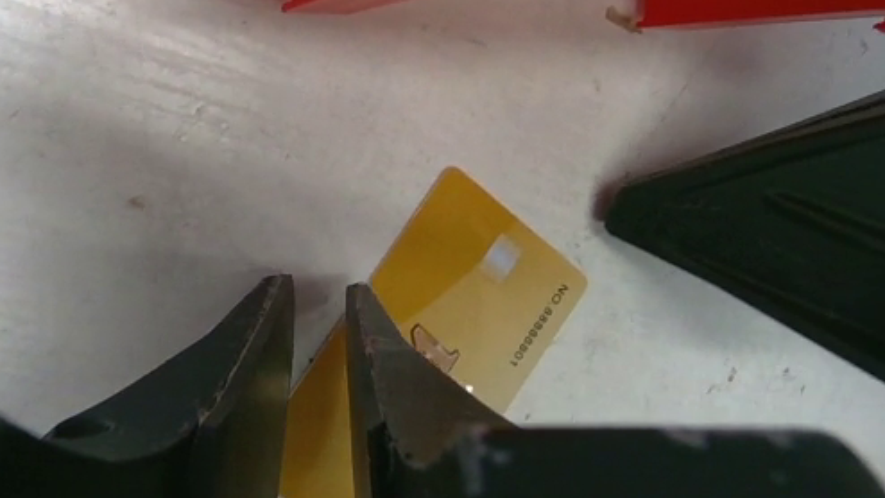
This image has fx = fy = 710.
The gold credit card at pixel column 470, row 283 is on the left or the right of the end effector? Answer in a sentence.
Relative to the gripper, the gold credit card at pixel column 470, row 283 is on the right.
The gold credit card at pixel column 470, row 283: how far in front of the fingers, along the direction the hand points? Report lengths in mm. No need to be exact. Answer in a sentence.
In the pointing direction, the distance still to close between the jaws and the gold credit card at pixel column 470, row 283 is 15 mm.
